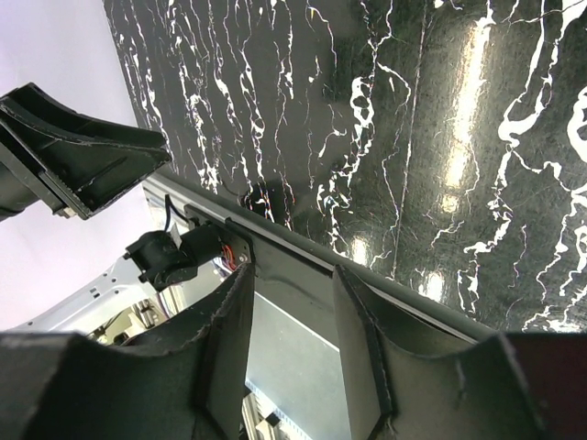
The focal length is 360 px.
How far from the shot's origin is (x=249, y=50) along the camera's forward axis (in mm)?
399

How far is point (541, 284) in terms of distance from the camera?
0.275 m

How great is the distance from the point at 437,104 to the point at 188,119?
403 mm

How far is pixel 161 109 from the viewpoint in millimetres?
609

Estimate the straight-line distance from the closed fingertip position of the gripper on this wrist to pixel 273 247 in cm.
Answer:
38.3

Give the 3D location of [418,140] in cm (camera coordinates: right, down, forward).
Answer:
(10.2, -7.0, 30.0)

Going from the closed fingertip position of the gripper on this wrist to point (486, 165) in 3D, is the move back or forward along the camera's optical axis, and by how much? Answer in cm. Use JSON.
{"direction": "forward", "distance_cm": 12.0}

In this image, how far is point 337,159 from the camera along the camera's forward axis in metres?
0.373

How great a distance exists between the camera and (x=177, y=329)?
82mm

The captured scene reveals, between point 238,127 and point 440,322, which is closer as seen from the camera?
point 440,322

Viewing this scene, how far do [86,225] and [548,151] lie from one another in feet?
2.747

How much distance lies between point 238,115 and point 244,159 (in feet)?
0.199

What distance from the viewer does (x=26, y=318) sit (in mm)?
765

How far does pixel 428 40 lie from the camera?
261mm

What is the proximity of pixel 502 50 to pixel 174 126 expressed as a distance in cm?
50.5

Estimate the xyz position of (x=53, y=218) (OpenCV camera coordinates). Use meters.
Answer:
(-0.501, -0.011, 0.732)

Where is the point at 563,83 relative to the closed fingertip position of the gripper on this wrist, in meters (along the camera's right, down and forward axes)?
(0.164, -0.105, 0.067)

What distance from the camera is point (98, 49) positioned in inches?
26.19

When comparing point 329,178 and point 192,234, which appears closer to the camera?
point 329,178

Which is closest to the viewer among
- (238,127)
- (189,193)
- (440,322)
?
(440,322)

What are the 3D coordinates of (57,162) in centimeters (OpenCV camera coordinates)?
(-18.7, -4.8, 27.7)

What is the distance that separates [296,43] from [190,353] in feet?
1.144

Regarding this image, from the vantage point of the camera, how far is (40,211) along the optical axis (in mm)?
712

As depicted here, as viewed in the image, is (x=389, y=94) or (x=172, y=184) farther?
(x=172, y=184)

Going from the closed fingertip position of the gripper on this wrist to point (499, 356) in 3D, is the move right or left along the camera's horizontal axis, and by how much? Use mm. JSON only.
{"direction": "right", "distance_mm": 22}

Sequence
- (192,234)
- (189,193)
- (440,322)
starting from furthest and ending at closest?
(189,193), (192,234), (440,322)

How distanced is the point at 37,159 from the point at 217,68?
0.258 metres
